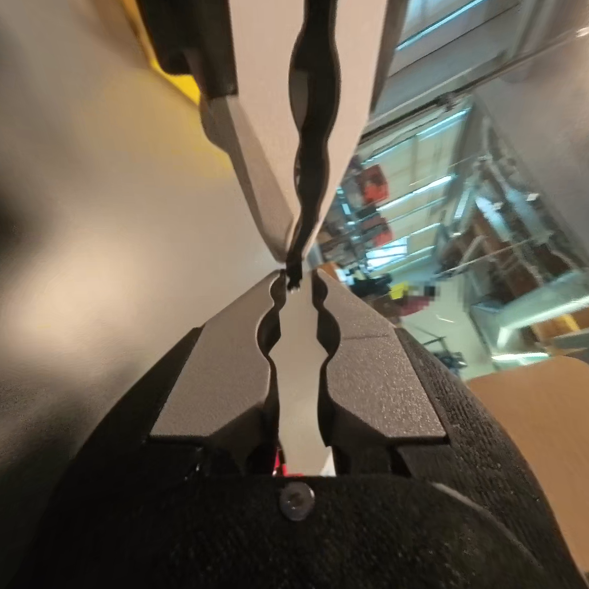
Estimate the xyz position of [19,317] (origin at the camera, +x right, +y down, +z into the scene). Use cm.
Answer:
(-8.7, 0.7, 9.4)

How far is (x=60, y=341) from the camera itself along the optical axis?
0.336 feet

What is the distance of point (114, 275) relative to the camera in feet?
0.441

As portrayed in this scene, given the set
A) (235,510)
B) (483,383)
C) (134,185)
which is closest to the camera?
(235,510)

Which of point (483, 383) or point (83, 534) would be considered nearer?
point (83, 534)

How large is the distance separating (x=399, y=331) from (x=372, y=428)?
0.038 metres

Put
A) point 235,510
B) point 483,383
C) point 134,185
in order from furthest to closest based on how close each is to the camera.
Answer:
point 483,383 > point 134,185 > point 235,510

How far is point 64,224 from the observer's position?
0.121 m

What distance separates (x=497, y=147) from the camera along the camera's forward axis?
137.16 inches

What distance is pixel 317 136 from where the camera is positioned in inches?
4.36

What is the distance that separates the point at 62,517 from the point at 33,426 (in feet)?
0.163

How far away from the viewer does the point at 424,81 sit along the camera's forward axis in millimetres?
3034

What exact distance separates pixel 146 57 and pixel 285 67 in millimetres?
240

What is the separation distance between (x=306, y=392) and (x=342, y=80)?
267 mm

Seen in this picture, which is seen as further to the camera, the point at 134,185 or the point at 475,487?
the point at 134,185

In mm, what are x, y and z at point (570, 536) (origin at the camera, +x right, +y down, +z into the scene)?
(355, 311, 365)

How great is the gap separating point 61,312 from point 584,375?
65.4 centimetres

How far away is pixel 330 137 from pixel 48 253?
0.370ft

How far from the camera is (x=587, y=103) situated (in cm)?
254.5

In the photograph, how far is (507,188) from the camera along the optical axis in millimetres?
3478

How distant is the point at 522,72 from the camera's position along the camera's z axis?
2.706 metres

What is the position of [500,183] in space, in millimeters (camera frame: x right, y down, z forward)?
(2772, -1487, 3896)
